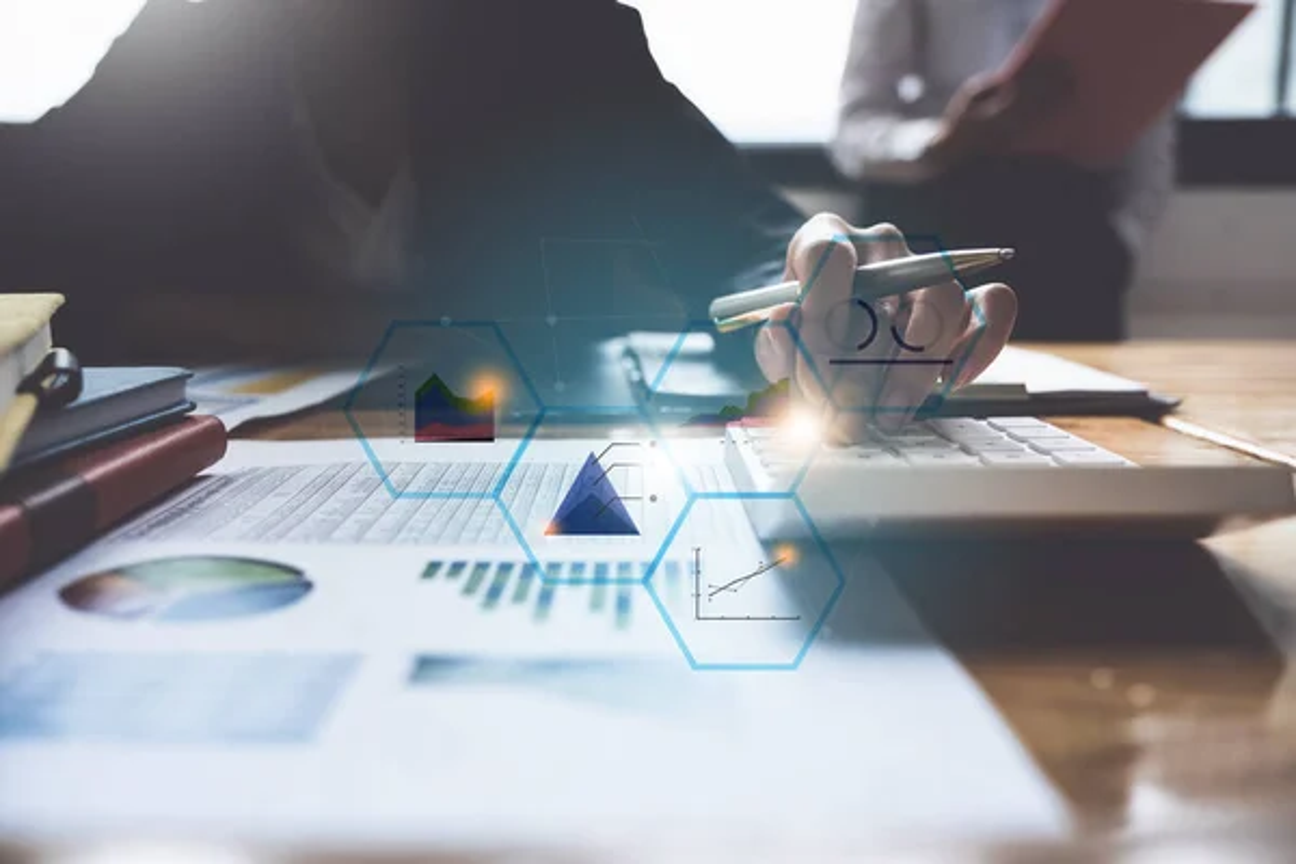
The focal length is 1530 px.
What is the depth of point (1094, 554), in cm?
58.1
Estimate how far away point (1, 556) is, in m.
0.522
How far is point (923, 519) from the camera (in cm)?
55.3
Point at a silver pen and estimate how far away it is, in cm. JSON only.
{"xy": [862, 284], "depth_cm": 66.4}
